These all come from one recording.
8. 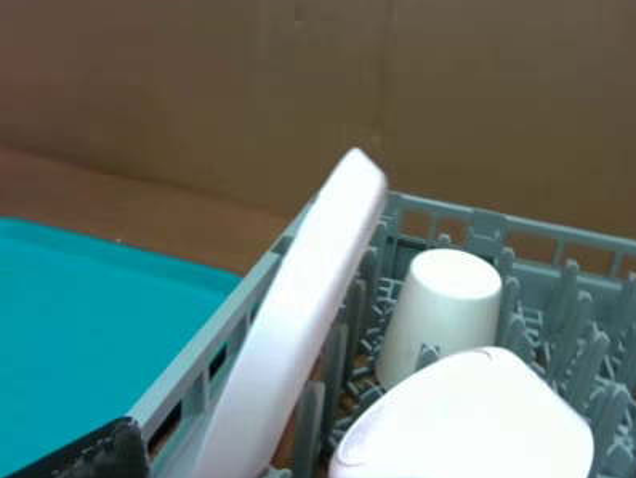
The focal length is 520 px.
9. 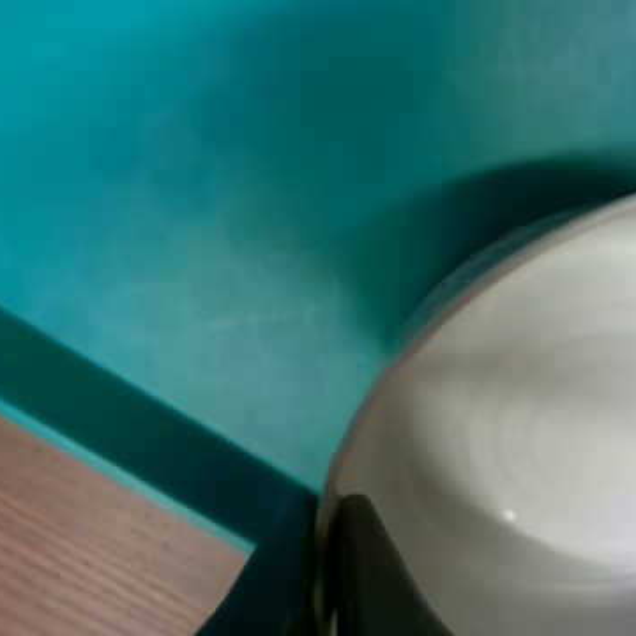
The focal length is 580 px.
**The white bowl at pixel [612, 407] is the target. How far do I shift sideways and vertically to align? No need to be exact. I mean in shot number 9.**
57 mm to the right, then 8 mm up

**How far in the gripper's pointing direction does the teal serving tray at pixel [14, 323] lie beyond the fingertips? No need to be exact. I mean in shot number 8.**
Approx. 255 mm

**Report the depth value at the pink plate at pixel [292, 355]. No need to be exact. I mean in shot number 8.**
Approx. 174 mm

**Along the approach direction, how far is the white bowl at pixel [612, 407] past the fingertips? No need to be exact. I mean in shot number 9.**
Approx. 24 mm

